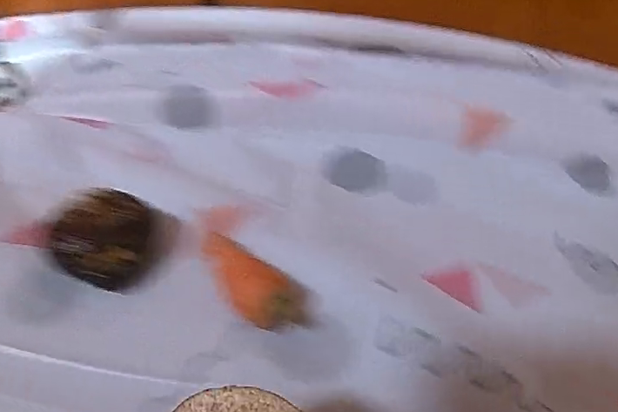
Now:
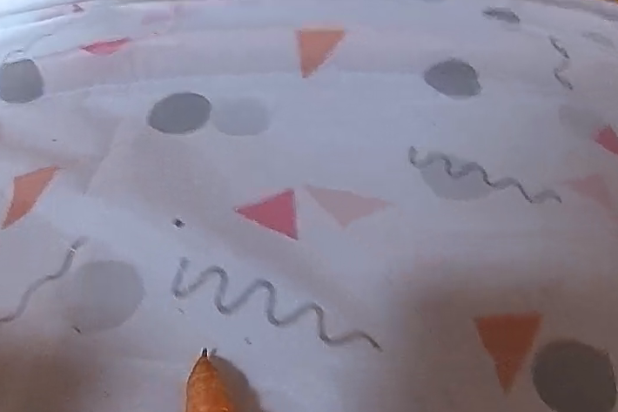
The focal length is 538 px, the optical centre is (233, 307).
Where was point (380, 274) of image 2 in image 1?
[548, 354]
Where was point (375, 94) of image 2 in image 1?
[526, 180]
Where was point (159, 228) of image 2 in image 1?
[359, 285]
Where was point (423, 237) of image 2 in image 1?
[577, 324]
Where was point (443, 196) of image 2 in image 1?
[589, 287]
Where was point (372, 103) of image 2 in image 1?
[524, 188]
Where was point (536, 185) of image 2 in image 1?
out of view
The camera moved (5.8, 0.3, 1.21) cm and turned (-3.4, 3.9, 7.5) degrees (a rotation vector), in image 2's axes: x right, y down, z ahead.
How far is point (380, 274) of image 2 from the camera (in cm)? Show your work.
Match in image 1: (548, 354)
Lens distortion: too large to triangulate
Depth by eye ≈ 17.1 cm
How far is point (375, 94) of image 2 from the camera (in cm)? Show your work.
Match in image 1: (526, 180)
Lens distortion: too large to triangulate
Depth by eye ≈ 24.2 cm
